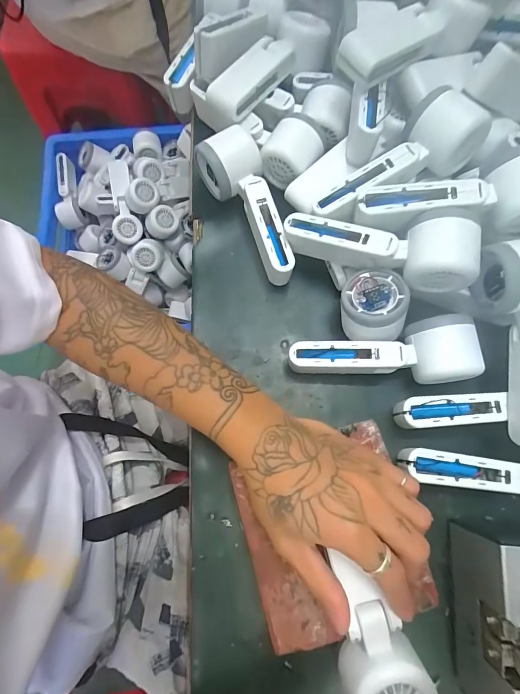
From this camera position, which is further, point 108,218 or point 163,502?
point 108,218

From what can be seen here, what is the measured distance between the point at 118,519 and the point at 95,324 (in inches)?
9.77

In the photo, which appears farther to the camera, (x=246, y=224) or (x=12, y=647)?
(x=246, y=224)

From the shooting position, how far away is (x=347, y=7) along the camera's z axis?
14.29 inches

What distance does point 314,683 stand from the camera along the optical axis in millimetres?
300

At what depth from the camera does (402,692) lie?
9.49 inches

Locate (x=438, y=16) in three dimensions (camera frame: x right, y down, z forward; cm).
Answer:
(16.5, -30.4, 33.9)

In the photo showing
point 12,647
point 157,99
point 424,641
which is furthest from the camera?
point 157,99

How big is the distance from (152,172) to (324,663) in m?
0.79

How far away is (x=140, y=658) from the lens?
0.42m

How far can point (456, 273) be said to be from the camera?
0.30 metres

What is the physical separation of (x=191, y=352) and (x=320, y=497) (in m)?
0.14

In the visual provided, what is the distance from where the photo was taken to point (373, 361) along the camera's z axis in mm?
321

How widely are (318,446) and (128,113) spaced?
98.3 centimetres

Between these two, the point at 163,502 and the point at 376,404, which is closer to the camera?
the point at 376,404

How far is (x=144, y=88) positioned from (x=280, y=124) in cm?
67.9

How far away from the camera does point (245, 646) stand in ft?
1.01

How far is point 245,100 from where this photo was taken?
360 millimetres

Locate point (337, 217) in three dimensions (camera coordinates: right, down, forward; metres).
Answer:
(0.070, -0.117, 0.333)

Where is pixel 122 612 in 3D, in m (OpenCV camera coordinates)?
(-0.160, 0.309, 0.430)

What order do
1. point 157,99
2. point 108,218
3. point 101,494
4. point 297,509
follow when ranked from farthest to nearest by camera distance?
point 157,99 → point 108,218 → point 101,494 → point 297,509

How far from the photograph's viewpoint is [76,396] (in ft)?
1.56

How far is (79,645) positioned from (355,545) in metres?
0.34
